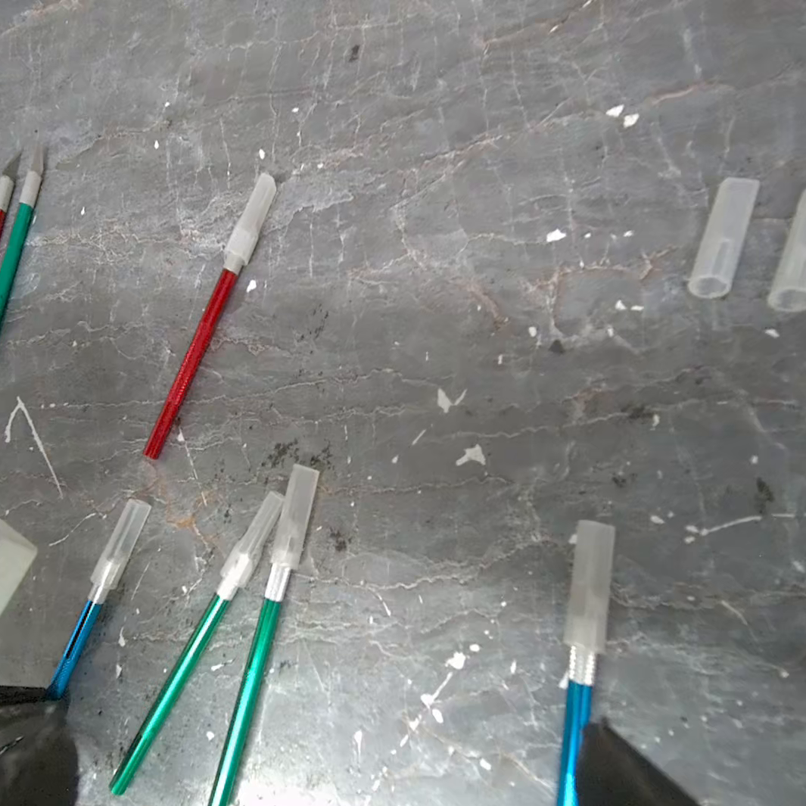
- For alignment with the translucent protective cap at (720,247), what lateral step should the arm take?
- right 13.1 cm
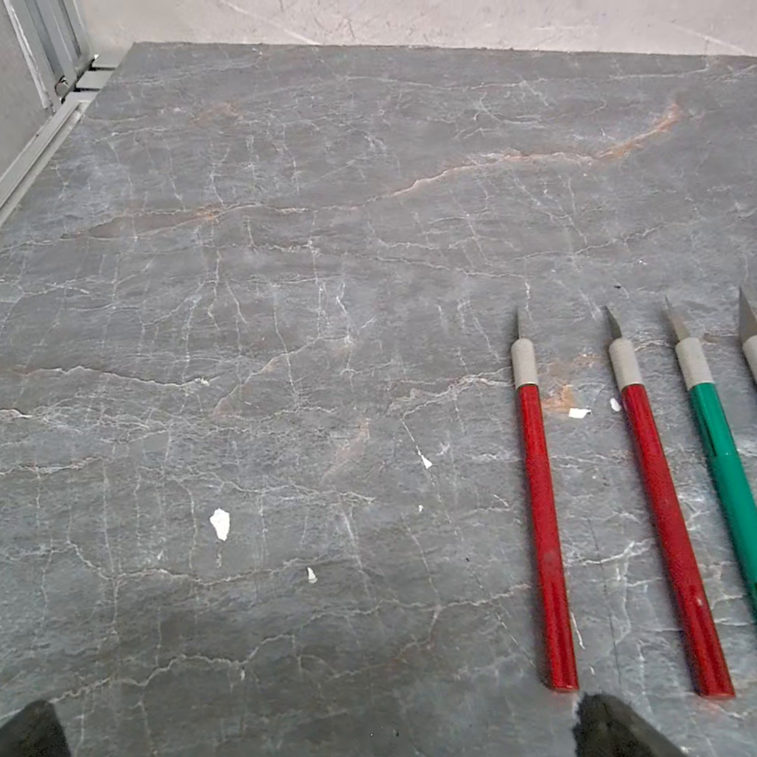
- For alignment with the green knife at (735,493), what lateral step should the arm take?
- right 12.7 cm
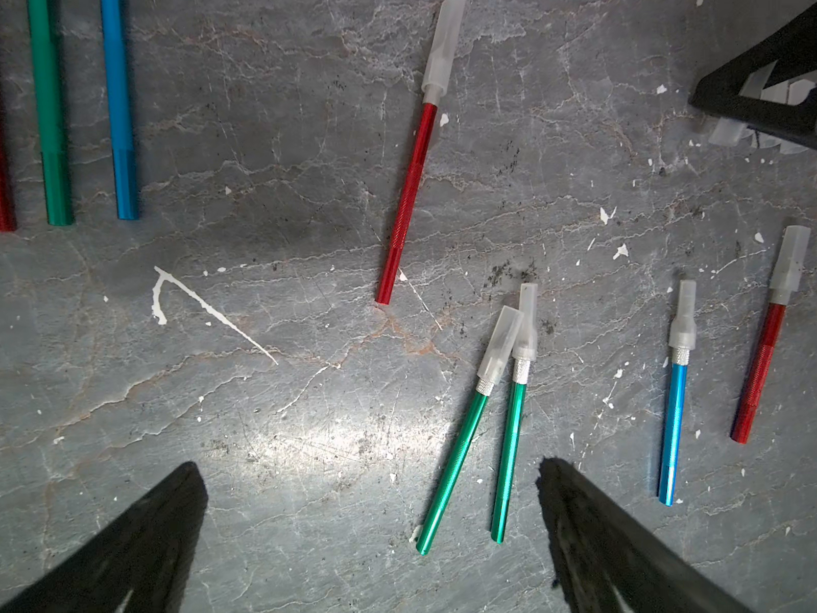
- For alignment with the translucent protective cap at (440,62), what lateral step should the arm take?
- right 3.2 cm
